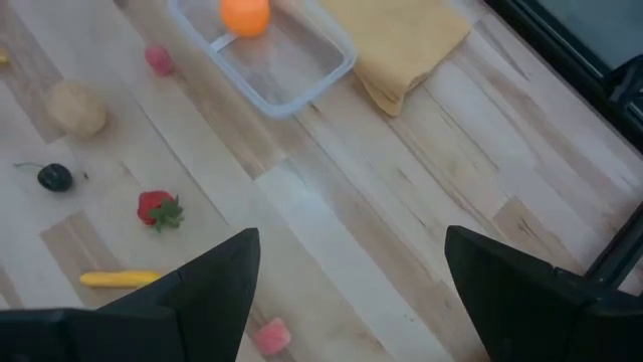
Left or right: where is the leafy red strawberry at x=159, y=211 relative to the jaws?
Left, as far as I can tell.
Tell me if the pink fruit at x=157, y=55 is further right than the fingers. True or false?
False
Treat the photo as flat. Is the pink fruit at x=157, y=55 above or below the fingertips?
In the photo, the pink fruit at x=157, y=55 is above the fingertips.
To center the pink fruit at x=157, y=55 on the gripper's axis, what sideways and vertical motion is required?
To line the gripper up with the pink fruit at x=157, y=55 in its own frame, it should move 7.1 in to the left and 2.4 in up.
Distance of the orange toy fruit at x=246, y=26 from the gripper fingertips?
About 12.2 in straight-line.
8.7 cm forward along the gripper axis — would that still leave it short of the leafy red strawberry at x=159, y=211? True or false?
True
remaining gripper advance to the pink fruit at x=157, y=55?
That'd be 10.1 in.
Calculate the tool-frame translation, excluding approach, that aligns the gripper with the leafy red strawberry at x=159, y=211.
Shift 6.0 in to the left and 2.6 in down.
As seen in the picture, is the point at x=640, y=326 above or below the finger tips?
The point at x=640, y=326 appears below the finger tips in the picture.
